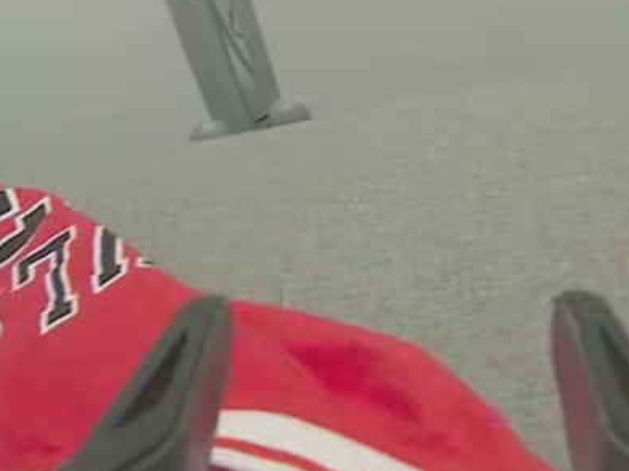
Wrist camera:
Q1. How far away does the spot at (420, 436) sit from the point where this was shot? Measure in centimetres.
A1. 17.0 cm, roughly.

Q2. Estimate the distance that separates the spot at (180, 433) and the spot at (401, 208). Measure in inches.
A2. My estimate is 9.6 in.

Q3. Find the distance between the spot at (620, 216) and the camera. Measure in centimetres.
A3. Somewhere near 28.3 cm.

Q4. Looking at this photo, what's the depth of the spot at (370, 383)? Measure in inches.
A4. About 7.3 in from the camera.

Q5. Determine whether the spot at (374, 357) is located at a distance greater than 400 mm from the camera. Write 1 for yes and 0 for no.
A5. 0

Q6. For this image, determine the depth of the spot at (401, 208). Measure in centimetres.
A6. I'd say 32.1 cm.

